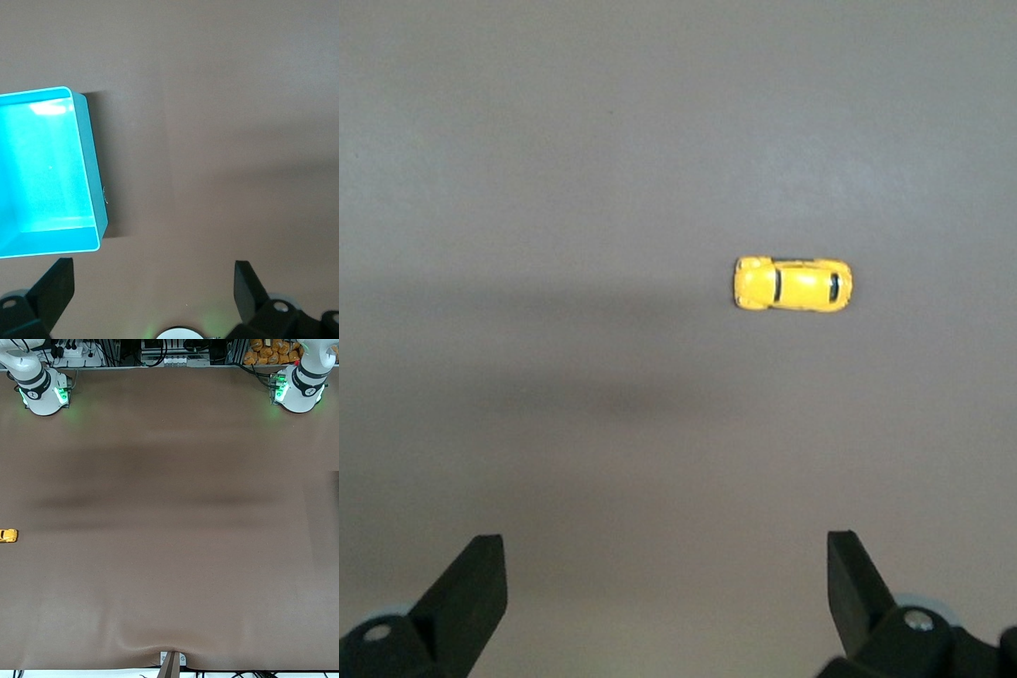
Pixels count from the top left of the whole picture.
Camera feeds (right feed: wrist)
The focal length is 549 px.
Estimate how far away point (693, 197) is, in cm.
49.7
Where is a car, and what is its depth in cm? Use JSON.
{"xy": [793, 283], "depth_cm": 46.5}
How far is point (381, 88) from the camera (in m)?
0.493
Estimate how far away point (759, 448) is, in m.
0.539
